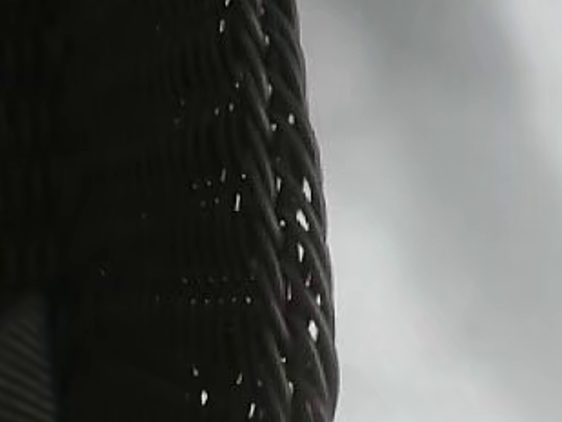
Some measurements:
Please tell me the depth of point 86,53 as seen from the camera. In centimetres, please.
Its depth is about 30.0 cm.

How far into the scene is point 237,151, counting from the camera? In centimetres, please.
Approximately 22.1 cm.

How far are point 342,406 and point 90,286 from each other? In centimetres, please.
Straight line: 10.5 cm.

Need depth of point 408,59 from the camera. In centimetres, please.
Approximately 36.9 cm.

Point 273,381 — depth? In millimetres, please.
Maybe 217 mm.

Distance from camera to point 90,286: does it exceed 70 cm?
No

